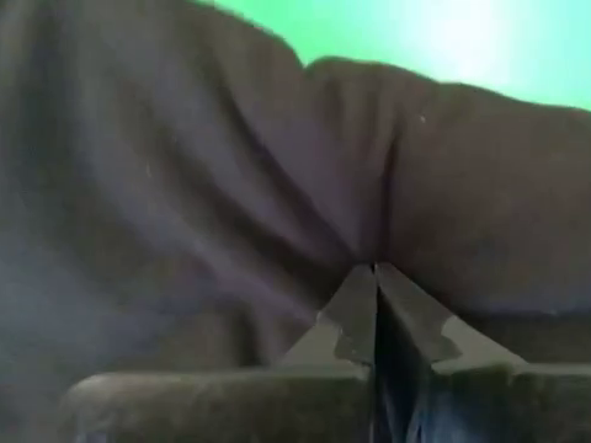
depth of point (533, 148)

Around 0.102 metres.

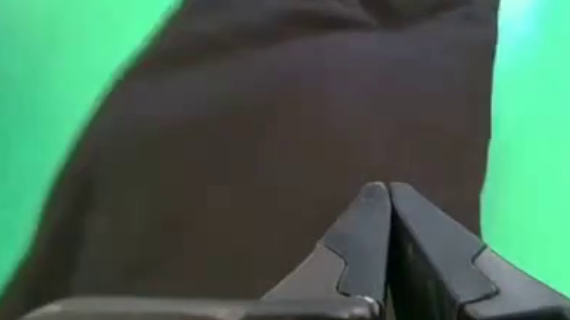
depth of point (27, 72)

Around 0.322 metres.

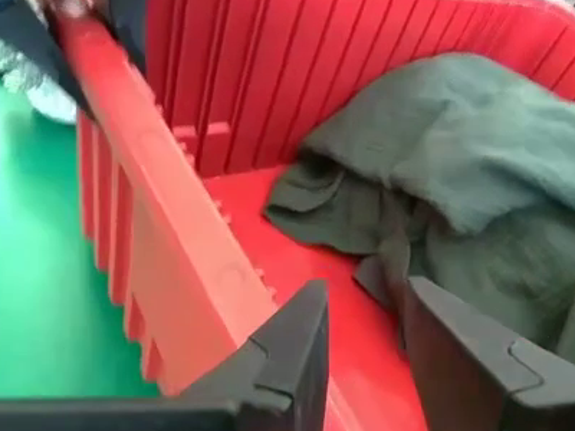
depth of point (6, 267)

Around 0.365 metres.

